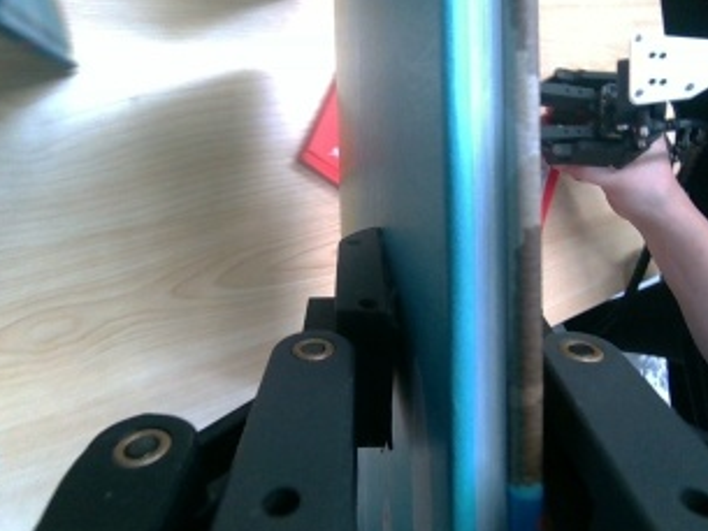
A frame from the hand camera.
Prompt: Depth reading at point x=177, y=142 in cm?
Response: 30.8 cm.

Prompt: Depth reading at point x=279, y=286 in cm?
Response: 34.4 cm.

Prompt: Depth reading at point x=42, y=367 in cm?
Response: 27.1 cm.

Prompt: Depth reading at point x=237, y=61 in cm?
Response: 32.9 cm.

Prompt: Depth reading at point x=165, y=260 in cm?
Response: 30.5 cm.

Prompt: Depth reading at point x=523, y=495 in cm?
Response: 6.1 cm.

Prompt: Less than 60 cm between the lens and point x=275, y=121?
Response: Yes.

